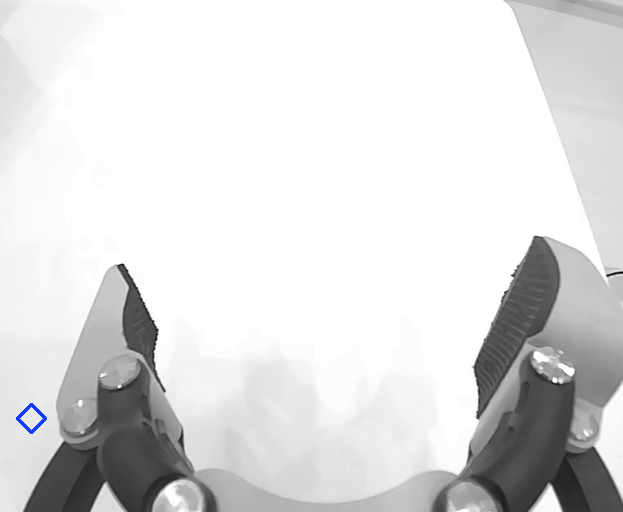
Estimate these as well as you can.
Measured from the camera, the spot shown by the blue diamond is 7.0 inches away.
